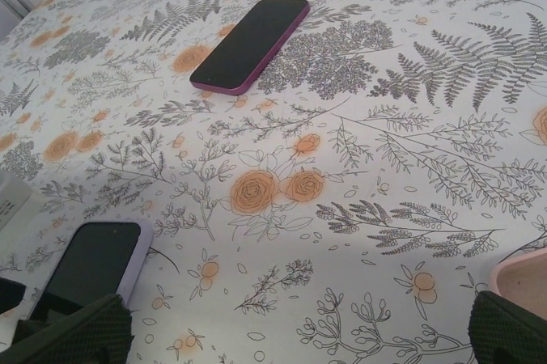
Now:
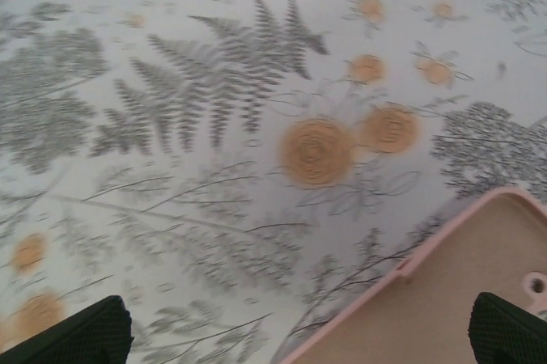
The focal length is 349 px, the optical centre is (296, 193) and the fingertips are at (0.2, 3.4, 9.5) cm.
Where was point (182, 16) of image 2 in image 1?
[462, 22]
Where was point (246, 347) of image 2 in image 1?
[474, 247]
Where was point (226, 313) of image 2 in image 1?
[460, 219]
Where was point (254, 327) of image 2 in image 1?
[485, 234]
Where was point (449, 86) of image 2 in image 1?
out of view
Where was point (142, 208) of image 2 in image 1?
[402, 134]
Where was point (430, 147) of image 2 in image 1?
out of view
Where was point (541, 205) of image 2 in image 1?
out of view
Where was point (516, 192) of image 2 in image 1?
out of view
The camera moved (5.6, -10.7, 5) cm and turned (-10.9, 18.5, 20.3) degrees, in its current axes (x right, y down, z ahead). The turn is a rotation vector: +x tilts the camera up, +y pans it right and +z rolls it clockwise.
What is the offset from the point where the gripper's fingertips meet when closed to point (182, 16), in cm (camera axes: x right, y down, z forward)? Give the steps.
Same point in image 1: (462, 22)
Lens distortion: small
Without the rotation = (462, 22) rotated by (10.9, -18.5, -20.3) degrees = (270, -85)
Shift in y = -85 - 16 = -101 px
Pixels from centre = -85 - 193 = -278 px
Depth = (focal length * move down - pixels from centre * move ahead) / shift = (349 * (-10.7) - (-278) * 5) / (-101) = (-3734.3 - (-1390)) / (-101) = -2344.3 / (-101) = 23.2 cm
Right of the camera = (x - centre x) * depth / focal length = (182 - 296) * 23.2 / 349 = -7.6 cm
Down from the camera = (y - centre y) * depth / focal length = (16 - 193) * 23.2 / 349 = -11.8 cm
From the fingertips = (right, down, depth) - fingertips = (-7.6, -11.8, 23.2) - (0.2, 3.4, 9.5) = (-7.8, -15.2, 13.7) cm
Between the fingers? no
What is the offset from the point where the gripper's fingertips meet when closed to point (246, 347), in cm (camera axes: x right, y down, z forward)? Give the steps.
Same point in image 1: (474, 247)
Lens distortion: small
Without the rotation = (474, 247) rotated by (10.9, -18.5, -20.3) degrees = (346, 139)
Shift in y = 139 - 347 = -208 px
Pixels from centre = 139 - 193 = -54 px
Depth = (focal length * move down - pixels from centre * move ahead) / shift = (349 * (-10.7) - (-54) * 5) / (-208) = (-3734.3 - (-270)) / (-208) = -3464.3 / (-208) = 16.7 cm
Right of the camera = (x - centre x) * depth / focal length = (246 - 296) * 16.7 / 349 = -2.4 cm
Down from the camera = (y - centre y) * depth / focal length = (347 - 193) * 16.7 / 349 = 7.4 cm
From the fingertips = (right, down, depth) - fingertips = (-2.4, 7.4, 16.7) - (0.2, 3.4, 9.5) = (-2.6, 4.0, 7.2) cm
Between the fingers? no
